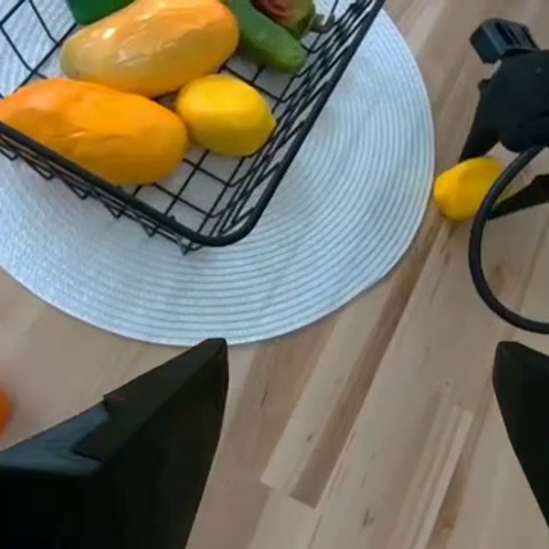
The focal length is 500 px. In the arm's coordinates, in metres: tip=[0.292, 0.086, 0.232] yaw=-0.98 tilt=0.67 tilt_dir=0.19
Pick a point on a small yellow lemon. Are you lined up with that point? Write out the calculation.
Small yellow lemon: pixel (223, 113)
Where the gripper would land if lowered vertically: (240, 395)
Error right in the picture ≈ -0.024 m
Error up in the picture ≈ 0.179 m
Picture right, in the arm's axes = (cos(yaw), sin(yaw)) = (cos(-0.98), sin(-0.98)) = (0.557, -0.830)
Picture up, in the arm's axes = (-sin(yaw), cos(yaw)) = (0.830, 0.557)
Move = error right × picture right + error up × picture up = -0.024 × (0.557, -0.830) + 0.179 × (0.830, 0.557) = (0.135, 0.120) m
New position = tip + move = (0.292, 0.086) + (0.135, 0.120) = (0.427, 0.206) m
Length of the move = √(0.135² + 0.120²) = 0.181 m
Lined up (within 0.02 m)? 0.181 ≥ 0.02, so no
